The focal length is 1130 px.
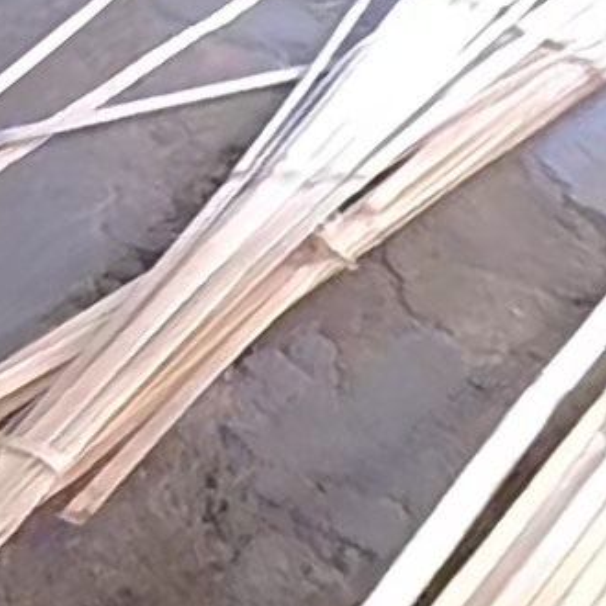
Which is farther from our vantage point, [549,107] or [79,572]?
[549,107]

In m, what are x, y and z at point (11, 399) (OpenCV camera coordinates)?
(-0.223, 0.074, 0.857)

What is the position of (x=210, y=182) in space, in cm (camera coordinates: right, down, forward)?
(-9.3, -12.1, 112.2)

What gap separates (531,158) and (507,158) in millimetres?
27

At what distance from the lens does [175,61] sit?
1.259 meters

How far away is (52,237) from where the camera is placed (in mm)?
1033

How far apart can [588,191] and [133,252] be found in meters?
0.478

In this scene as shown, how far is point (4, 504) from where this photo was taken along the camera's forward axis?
2.446 feet

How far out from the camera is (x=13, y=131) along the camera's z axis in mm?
1132

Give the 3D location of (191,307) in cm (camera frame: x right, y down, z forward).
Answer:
(-9.1, 0.4, 91.6)

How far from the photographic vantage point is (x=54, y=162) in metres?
1.111

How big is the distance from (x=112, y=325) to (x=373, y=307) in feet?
0.807

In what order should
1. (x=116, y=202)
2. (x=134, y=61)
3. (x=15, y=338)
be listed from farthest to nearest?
1. (x=134, y=61)
2. (x=116, y=202)
3. (x=15, y=338)

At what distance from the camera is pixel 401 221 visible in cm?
108.9

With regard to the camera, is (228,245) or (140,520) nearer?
(140,520)

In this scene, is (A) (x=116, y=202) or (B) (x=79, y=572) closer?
(B) (x=79, y=572)

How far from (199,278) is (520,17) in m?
0.633

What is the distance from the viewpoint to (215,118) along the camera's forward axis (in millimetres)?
1202

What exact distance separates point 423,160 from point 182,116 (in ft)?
0.866

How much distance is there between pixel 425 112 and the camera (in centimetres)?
114.9

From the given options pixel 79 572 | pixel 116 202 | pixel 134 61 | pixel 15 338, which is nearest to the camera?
pixel 79 572

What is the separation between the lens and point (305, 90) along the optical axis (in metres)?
1.204

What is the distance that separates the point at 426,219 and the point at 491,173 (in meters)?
0.110
